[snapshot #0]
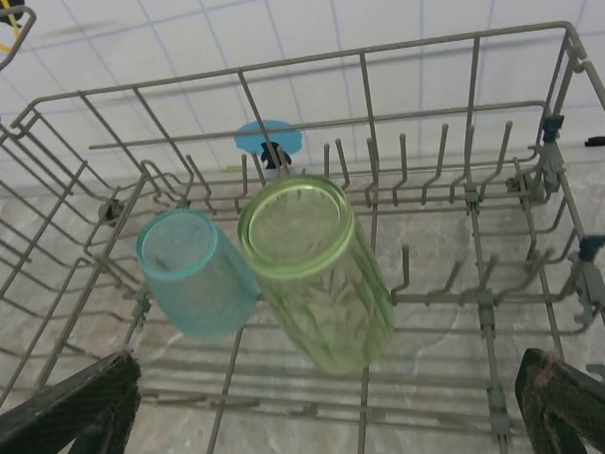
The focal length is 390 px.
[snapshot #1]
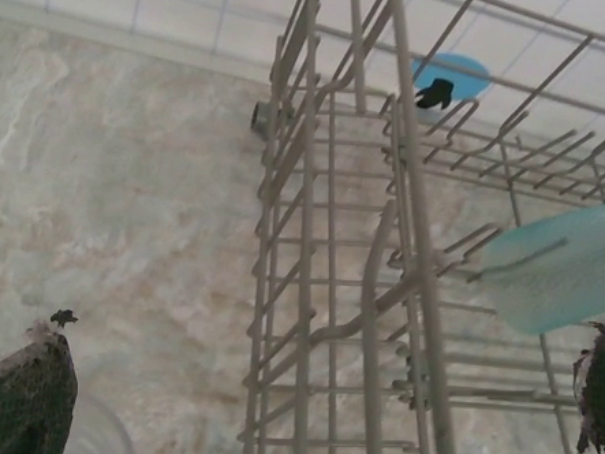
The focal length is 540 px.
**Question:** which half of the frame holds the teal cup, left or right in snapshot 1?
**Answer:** Right.

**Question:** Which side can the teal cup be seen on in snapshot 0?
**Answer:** Left.

